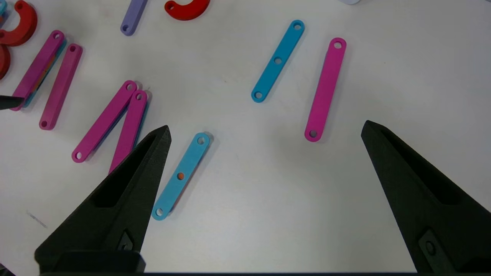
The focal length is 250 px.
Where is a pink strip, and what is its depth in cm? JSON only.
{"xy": [326, 86], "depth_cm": 29.9}
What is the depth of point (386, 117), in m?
0.298
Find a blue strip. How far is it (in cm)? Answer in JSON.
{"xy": [292, 36], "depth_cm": 31.6}
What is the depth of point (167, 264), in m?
0.304
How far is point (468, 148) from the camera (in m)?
0.284
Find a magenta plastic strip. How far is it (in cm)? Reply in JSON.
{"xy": [108, 118], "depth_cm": 32.8}
